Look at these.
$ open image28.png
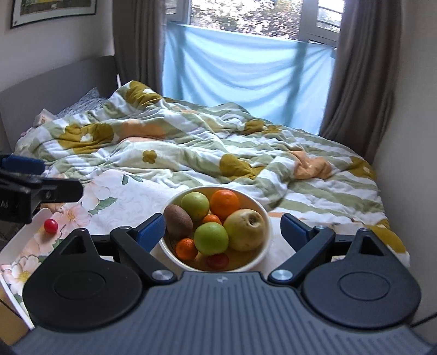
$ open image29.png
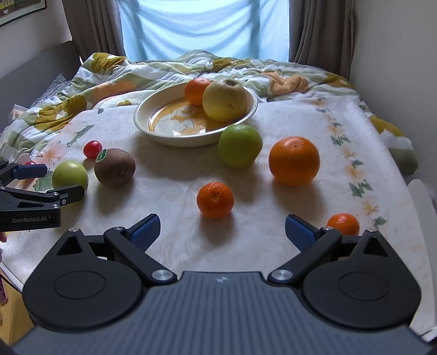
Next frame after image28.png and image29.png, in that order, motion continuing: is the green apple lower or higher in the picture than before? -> Higher
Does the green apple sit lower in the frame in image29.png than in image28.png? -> No
